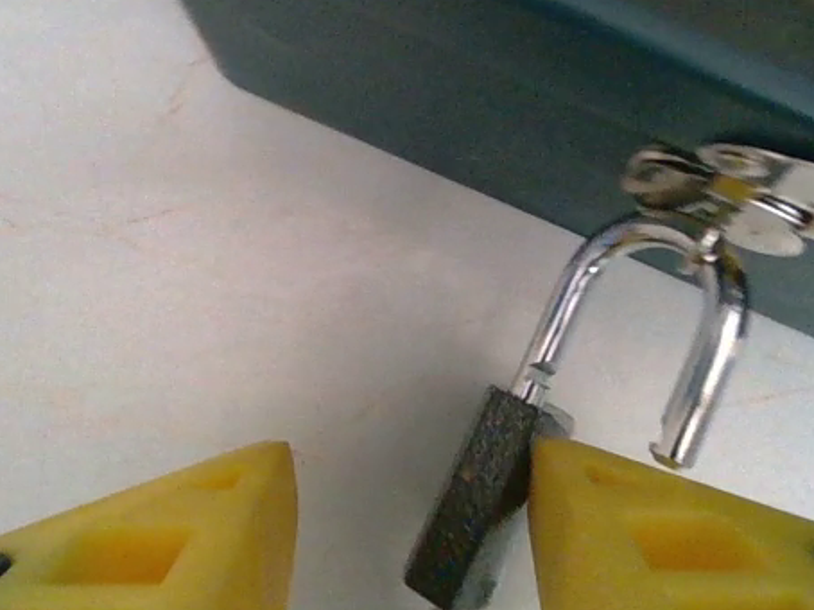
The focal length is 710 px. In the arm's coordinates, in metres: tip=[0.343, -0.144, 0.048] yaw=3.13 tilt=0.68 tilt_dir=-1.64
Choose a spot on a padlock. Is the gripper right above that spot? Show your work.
Padlock: at (463, 540)
Spot straight below the gripper: (404, 449)
Error right in the image: about 0.006 m
Error up in the image: about -0.009 m
Image right, in the arm's axes = (cos(yaw), sin(yaw)) = (cos(3.13), sin(3.13)) = (-1.000, 0.012)
Image up, in the arm's axes = (-sin(yaw), cos(yaw)) = (-0.012, -1.000)
Move = error right * image right + error up * image up = 0.006 * (-1.000, 0.012) + (-0.009) * (-0.012, -1.000) = (-0.006, 0.009) m
Goal = tip + move = (0.343, -0.144) + (-0.006, 0.009) = (0.337, -0.135) m
Length of the move = sqrt((-0.006)^2 + 0.009^2) = 0.011 m
Lined up (within 0.02 m)? 0.011 < 0.02, so yes
